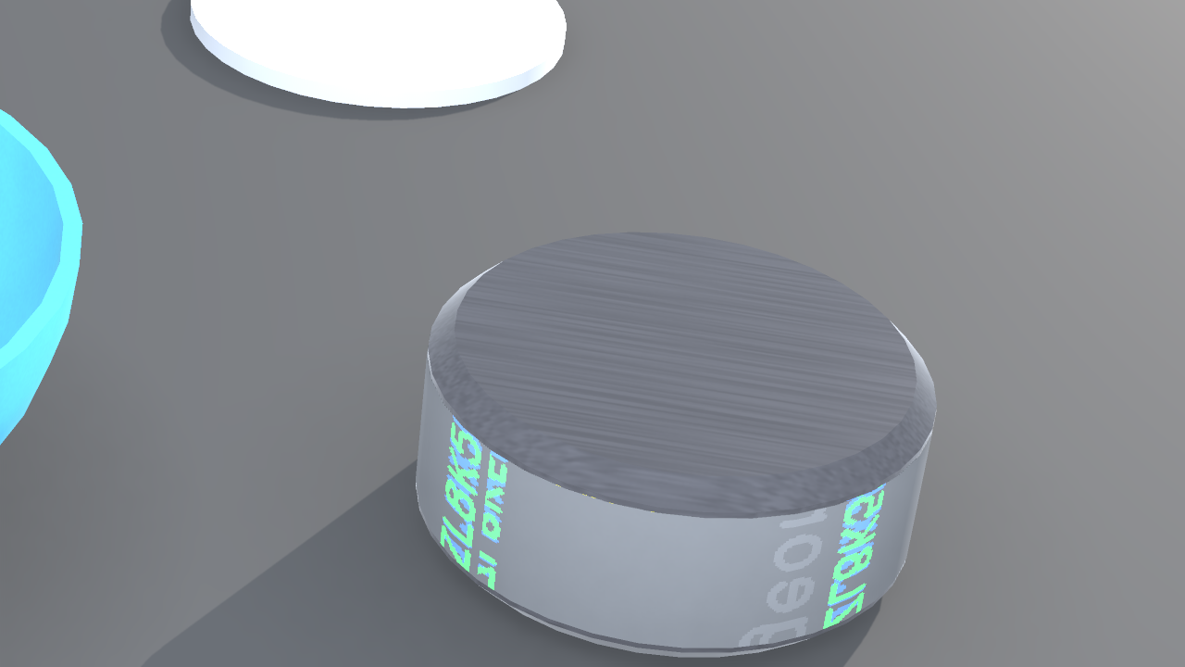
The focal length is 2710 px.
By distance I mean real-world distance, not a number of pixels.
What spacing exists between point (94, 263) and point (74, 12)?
0.114 metres

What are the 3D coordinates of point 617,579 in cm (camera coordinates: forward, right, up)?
(42.2, 0.4, -3.8)

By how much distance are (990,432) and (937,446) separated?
0.041ft

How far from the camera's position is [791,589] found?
1.399ft

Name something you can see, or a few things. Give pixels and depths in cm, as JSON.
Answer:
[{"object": "can", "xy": [672, 443], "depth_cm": 42.3}]

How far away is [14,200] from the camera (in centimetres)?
45.4

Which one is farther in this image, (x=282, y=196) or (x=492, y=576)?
(x=282, y=196)

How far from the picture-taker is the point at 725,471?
41.7 centimetres

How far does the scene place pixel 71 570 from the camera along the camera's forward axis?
0.436m

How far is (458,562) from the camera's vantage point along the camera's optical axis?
17.33 inches

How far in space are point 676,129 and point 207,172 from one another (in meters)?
0.106

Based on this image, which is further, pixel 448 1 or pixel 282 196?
pixel 448 1

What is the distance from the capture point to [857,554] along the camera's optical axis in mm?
432

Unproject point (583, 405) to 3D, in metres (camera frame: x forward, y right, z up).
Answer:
(0.429, -0.001, -0.011)

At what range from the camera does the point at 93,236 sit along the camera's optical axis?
1.734ft

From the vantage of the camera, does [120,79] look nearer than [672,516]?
No

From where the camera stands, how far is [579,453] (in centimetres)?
41.8

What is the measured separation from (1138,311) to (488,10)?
0.567ft
